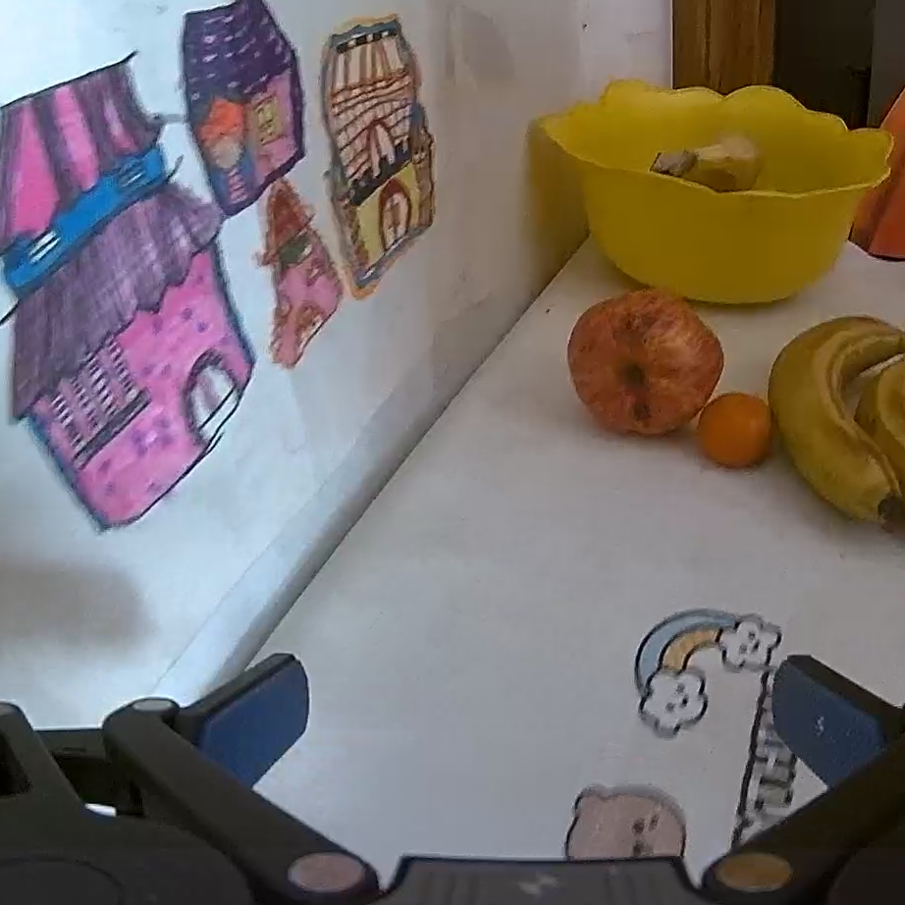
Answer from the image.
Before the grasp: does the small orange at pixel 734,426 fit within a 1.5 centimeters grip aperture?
nope
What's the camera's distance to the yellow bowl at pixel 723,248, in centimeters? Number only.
37.1
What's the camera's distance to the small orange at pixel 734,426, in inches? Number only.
11.6
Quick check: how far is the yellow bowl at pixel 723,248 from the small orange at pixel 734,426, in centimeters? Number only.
13.1
